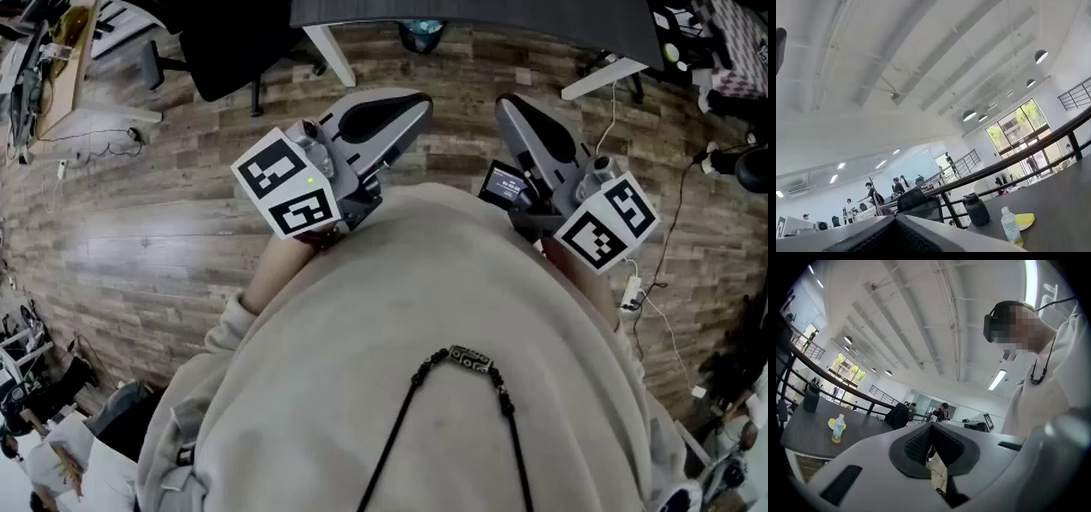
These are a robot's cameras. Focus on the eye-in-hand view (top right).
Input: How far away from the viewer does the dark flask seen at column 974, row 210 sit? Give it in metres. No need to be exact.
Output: Maybe 0.73 m.
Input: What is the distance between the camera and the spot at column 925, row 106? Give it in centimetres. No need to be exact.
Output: Maybe 480 cm.
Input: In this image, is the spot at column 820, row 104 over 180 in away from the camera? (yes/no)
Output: No.
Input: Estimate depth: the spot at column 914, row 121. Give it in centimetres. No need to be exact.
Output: I'd estimate 435 cm.
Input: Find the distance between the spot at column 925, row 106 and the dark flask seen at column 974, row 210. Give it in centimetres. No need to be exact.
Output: Looks like 429 cm.
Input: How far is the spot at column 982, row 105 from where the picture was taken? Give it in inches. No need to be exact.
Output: The spot at column 982, row 105 sits about 249 in away.
